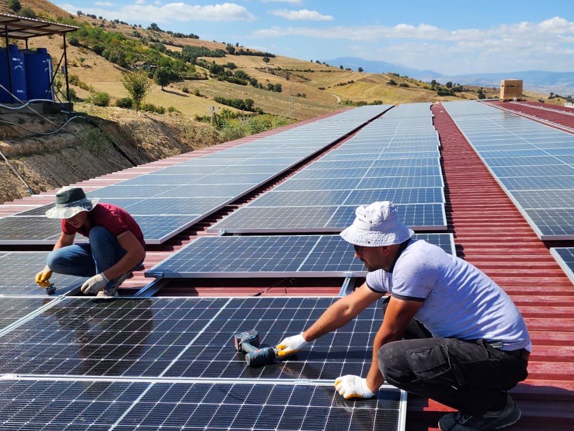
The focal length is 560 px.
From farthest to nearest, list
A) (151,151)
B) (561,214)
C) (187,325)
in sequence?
(151,151) > (561,214) > (187,325)

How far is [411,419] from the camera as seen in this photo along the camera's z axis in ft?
17.2

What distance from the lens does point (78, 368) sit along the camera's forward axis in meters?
5.85

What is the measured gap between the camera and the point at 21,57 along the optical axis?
4055 centimetres

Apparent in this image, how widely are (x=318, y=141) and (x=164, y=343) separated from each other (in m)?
21.5

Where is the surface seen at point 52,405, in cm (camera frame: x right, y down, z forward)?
(-215, 175, 517)

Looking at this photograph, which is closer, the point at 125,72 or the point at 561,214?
the point at 561,214

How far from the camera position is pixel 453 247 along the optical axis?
842 cm

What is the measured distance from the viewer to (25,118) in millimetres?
40324

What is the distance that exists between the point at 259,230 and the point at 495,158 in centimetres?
1036

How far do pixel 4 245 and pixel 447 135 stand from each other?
22.9 meters

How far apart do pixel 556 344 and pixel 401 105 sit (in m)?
60.1

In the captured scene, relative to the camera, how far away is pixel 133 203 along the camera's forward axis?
13660 millimetres

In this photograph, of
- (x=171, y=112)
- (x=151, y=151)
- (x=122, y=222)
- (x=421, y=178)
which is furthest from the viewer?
(x=171, y=112)

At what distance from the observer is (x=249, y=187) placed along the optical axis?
15177 millimetres

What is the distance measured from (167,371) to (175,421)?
917mm

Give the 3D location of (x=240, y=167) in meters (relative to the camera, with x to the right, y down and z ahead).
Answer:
(-1.54, -1.61, 19.26)

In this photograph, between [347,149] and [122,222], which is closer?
[122,222]

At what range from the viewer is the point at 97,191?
15.6 metres

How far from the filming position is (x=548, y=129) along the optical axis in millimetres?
27419

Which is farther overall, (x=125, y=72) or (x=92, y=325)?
(x=125, y=72)

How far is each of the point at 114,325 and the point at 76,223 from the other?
182cm

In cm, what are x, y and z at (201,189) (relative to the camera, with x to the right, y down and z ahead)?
(-226, -67, 1519)
